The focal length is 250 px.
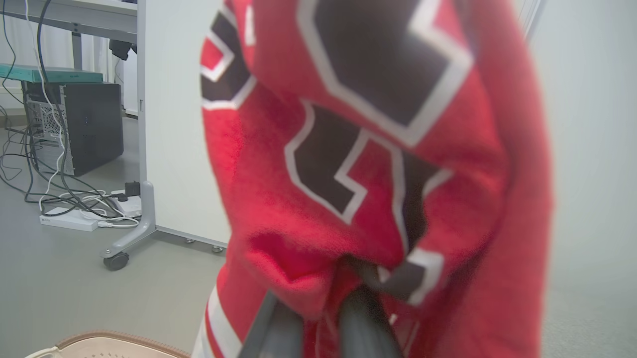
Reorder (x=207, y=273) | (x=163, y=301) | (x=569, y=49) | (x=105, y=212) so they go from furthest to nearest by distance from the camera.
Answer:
(x=105, y=212)
(x=207, y=273)
(x=163, y=301)
(x=569, y=49)

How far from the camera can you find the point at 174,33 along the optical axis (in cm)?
63.1

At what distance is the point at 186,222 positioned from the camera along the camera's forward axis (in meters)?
0.82

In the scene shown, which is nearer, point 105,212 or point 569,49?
point 569,49

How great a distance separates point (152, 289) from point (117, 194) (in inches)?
22.78

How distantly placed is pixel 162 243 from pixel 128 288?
213mm

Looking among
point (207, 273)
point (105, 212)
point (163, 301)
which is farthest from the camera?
point (105, 212)

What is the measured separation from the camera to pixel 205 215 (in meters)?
0.81

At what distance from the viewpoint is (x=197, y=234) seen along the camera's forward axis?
835mm

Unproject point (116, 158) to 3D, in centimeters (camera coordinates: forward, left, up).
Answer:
(151.2, 124.6, 12.8)

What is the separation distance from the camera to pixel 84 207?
36.48 inches

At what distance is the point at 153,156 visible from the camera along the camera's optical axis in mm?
753

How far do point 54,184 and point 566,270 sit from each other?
6.393ft

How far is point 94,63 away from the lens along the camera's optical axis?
5.203 feet

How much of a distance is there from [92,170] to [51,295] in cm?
95.6

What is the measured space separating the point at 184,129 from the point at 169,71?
0.16 metres

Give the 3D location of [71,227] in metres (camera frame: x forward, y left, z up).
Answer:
(0.826, 0.848, -0.170)

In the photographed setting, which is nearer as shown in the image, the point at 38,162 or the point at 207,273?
the point at 207,273

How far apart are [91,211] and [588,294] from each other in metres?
1.73

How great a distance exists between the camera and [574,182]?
63.7 cm

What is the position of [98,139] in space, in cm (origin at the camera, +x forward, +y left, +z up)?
(132.3, 119.7, 21.7)

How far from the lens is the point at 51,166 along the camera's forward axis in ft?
3.62
